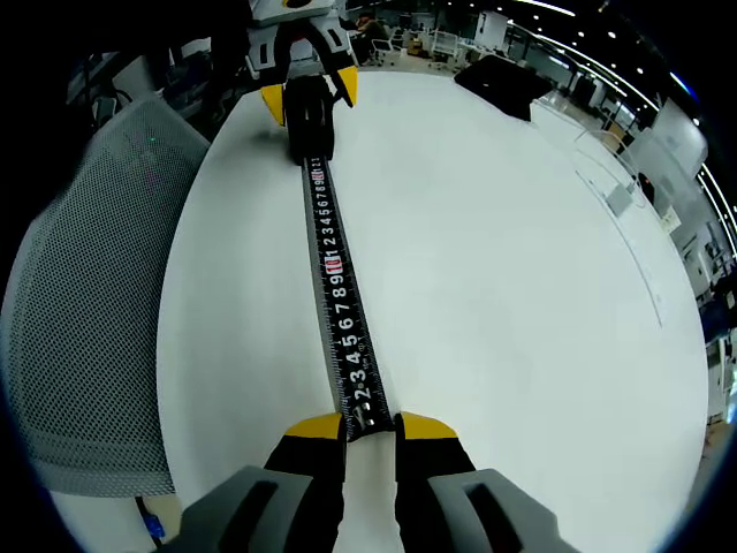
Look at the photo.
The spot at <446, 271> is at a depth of 0.164 metres.
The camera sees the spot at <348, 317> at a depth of 0.144 metres.
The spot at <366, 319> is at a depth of 0.149 metres.
